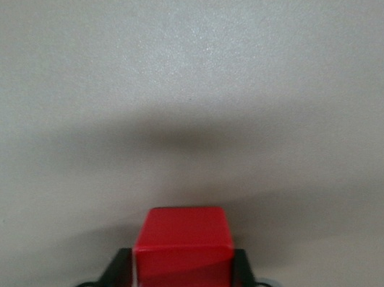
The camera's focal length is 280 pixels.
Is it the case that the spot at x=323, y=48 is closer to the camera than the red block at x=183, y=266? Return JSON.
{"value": false}
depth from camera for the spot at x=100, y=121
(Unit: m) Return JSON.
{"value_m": 0.171}
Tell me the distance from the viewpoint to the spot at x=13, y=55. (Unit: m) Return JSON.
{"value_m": 0.164}
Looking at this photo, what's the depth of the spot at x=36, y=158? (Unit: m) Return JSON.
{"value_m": 0.175}
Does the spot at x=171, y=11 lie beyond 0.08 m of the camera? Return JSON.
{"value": true}
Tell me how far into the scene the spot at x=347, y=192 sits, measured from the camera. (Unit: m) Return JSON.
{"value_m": 0.178}
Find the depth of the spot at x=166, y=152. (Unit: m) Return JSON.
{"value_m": 0.174}
